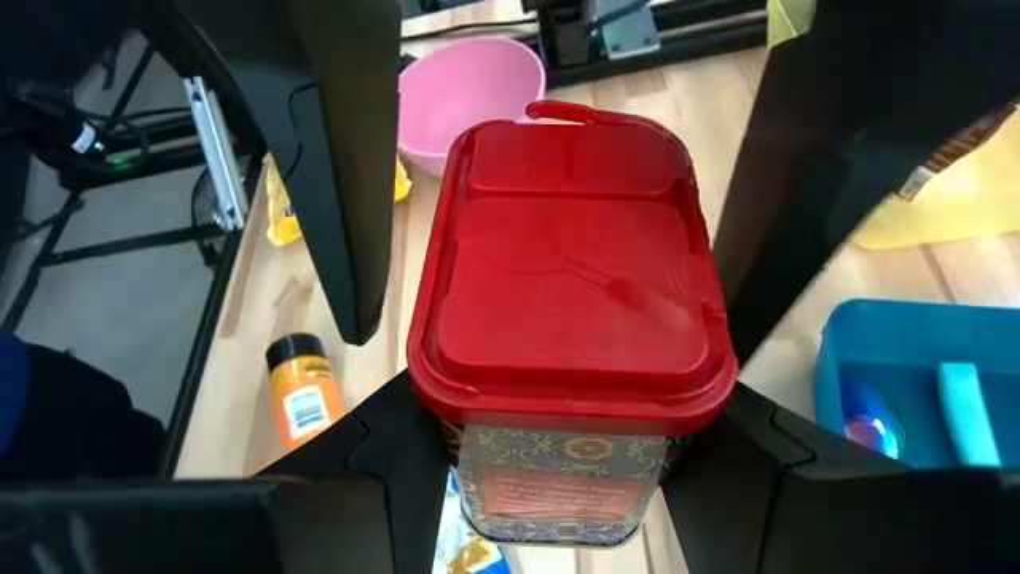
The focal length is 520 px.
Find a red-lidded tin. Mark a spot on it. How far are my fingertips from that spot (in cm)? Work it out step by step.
Where the fingertips would meet: pixel (558, 373), depth ~ 10.9 cm
Red-lidded tin: pixel (572, 321), depth ~ 7.4 cm
Ahead = object depth - fingertip depth = 7.4 - 10.9 = -3.5 cm
Right of the fingertips ~ -0.1 cm
Down from the fingertips ~ -1.3 cm
Distance = sqrt(ahead**2 + right**2 + down**2) = sqrt((-3.5)**2 + (-0.1)**2 + (-1.3)**2) = 3.7 cm
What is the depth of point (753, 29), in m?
0.493
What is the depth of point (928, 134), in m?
0.072
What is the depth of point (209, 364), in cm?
46.2
